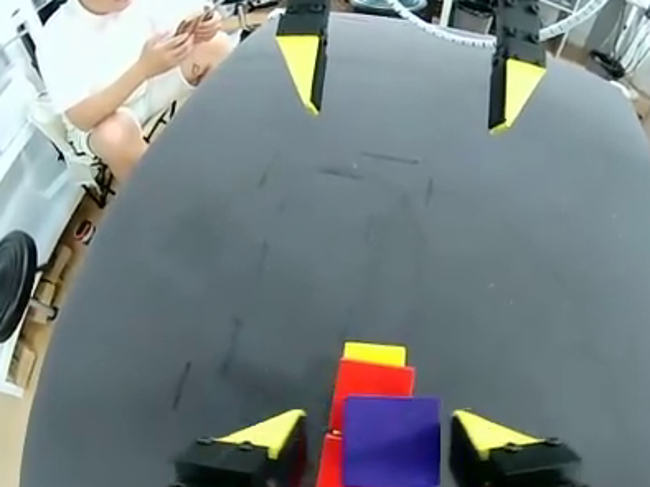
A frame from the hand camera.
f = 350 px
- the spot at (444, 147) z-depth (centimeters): 34.8
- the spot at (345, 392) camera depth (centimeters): 12.9
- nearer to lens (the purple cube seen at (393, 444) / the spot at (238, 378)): purple cube seen at (393, 444)
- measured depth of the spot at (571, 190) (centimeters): 31.0
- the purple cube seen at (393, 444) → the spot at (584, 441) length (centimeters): 23.7
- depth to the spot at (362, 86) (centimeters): 41.3
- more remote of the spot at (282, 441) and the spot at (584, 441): spot at (584, 441)
